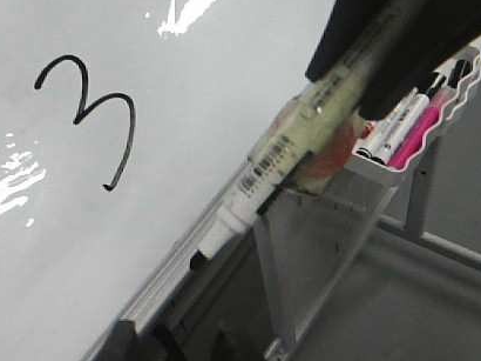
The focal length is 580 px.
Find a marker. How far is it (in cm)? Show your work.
Pixel: (306, 124)
Edge pixels: (300, 94), (337, 128)
Size in the image = sqrt((337 - 300)^2 + (128 - 94)^2) = 50 px
Actual size: about 1.7 cm
Depth = focal length * actual size / size in the image = 580 * 1.7 / 50 = 19.7 cm
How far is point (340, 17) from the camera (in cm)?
18.3
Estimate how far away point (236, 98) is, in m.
0.394
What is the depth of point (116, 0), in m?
0.354
